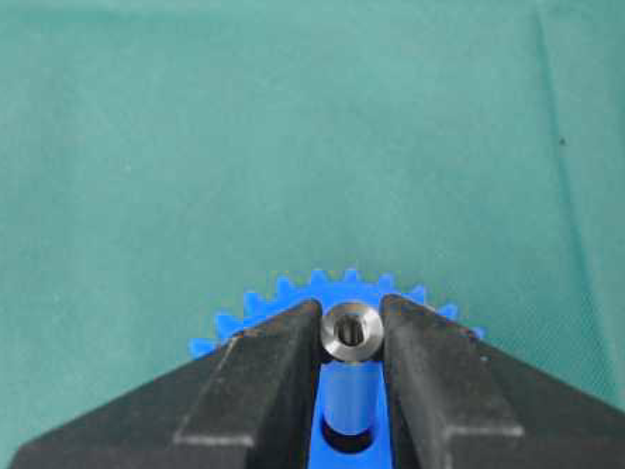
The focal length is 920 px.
Q: In this picture, how far from the camera is the small silvery-grey metal shaft near 352,328? (Unit: mm) Roughly is fine.
A: It's roughly 161 millimetres from the lens.
Q: In this picture, how far from the camera is point 297,58? (Unit: mm) Roughly is fine.
A: It's roughly 275 millimetres from the lens.
Q: In this picture, how far from the camera is point 522,417? (Unit: mm) Roughly is fine.
A: It's roughly 93 millimetres from the lens.
Q: In this picture, how far from the camera is point 273,190? (Unit: mm) Roughly is fine.
A: It's roughly 256 millimetres from the lens.
